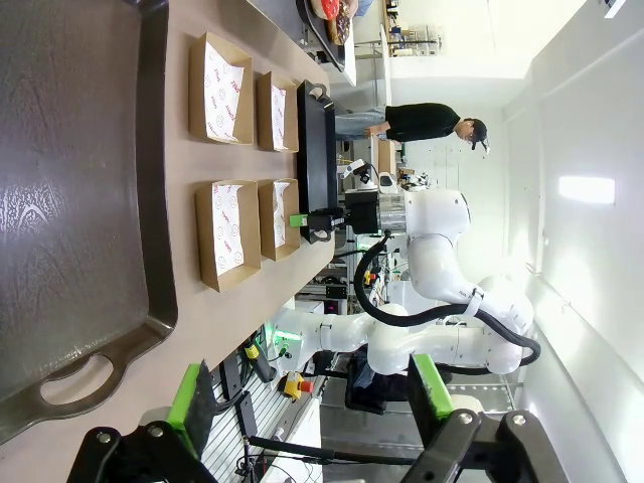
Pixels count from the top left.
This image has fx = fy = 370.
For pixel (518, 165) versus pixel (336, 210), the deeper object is pixel (518, 165).
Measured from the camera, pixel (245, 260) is 58.1 centimeters away.
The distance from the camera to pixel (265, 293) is 66.8 centimeters.
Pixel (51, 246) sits 23.9 centimeters from the camera.
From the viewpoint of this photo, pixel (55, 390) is 23.0 centimeters away.
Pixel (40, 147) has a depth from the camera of 22.1 centimeters.
